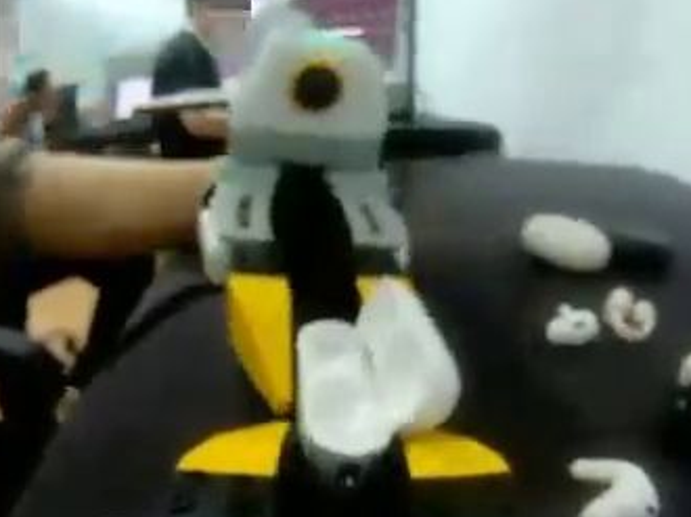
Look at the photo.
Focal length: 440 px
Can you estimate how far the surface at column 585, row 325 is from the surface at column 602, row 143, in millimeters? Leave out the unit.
830
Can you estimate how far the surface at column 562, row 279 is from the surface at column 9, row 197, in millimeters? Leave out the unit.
386
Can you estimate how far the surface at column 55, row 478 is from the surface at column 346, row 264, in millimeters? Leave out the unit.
136
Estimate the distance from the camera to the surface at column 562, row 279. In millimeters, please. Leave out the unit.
248
